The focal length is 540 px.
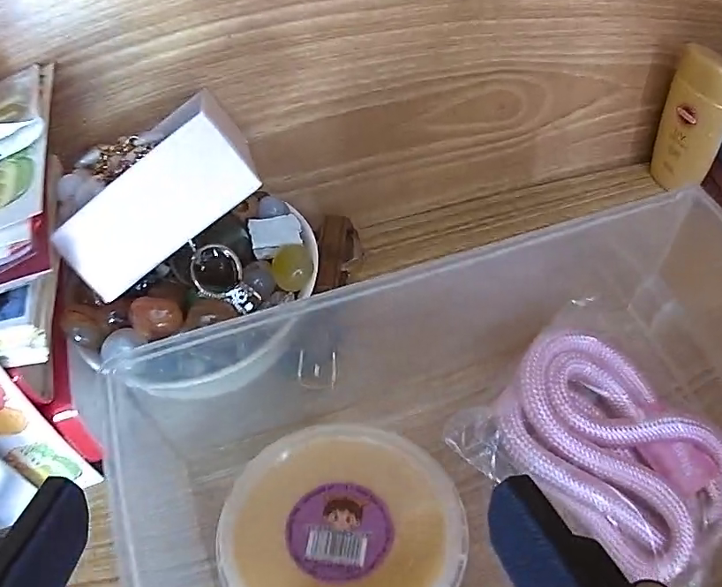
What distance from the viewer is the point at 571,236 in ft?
0.639

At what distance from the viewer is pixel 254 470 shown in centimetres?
14.3

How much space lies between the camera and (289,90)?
23.4cm

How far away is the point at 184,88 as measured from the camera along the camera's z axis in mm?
215

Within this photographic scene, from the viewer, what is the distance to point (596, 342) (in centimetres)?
21.4

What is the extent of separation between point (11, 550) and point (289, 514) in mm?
80

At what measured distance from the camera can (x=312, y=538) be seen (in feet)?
0.434

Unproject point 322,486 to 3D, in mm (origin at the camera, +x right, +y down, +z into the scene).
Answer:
(-10, 53, 141)

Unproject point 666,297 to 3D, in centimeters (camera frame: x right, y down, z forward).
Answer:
(15.4, -0.1, 24.2)

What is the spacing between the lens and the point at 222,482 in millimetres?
205

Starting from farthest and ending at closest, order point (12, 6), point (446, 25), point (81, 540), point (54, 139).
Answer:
point (446, 25), point (54, 139), point (12, 6), point (81, 540)

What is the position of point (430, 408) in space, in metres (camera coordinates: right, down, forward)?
(0.030, 0.048, 0.224)

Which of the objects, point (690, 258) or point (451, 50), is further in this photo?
point (451, 50)

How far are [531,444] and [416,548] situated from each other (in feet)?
0.251

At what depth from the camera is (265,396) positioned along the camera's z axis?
0.206 meters

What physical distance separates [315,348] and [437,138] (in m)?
0.149

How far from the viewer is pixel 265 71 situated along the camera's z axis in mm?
224

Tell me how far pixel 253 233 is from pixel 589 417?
151mm

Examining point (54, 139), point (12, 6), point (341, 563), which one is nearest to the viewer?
point (341, 563)

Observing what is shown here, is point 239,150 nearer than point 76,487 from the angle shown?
No

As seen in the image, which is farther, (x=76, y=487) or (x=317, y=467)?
(x=317, y=467)

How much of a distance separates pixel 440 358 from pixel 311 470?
9.7 centimetres

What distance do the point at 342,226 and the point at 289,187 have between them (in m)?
0.034
